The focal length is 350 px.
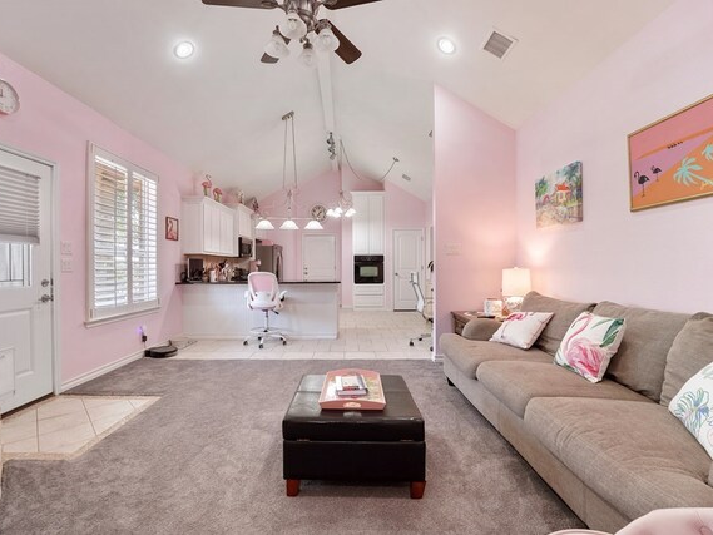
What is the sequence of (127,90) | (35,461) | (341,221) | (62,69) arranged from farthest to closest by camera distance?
(341,221)
(127,90)
(62,69)
(35,461)

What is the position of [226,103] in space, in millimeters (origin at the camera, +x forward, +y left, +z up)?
(4188, 1592, 1997)

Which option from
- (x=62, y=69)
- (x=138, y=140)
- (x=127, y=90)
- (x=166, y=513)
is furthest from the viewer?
(x=138, y=140)

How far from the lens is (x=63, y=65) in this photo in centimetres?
268

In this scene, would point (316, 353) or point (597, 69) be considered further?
point (316, 353)

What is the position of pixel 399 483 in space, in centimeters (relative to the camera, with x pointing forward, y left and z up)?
(177, -21, -109)

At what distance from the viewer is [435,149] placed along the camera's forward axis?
3995 millimetres

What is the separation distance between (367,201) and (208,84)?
502 centimetres

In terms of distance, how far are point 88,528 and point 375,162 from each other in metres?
7.07

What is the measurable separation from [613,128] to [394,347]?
3184 mm

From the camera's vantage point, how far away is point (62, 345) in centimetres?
291

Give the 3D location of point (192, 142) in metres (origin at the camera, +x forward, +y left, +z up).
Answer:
(4.58, 2.20, 1.67)

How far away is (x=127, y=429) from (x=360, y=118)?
16.6 ft

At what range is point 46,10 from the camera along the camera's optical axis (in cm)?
229

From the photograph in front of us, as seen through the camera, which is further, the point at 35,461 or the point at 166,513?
the point at 35,461

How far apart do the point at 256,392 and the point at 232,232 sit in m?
4.12

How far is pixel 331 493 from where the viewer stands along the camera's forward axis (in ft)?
5.48

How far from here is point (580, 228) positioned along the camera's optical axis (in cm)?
299

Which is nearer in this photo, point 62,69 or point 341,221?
point 62,69

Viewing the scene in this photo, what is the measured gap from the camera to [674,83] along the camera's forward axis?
2.12 m

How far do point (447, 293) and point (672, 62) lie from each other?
2.53 m

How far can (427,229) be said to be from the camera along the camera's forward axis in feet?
26.9

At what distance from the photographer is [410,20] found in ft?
10.3
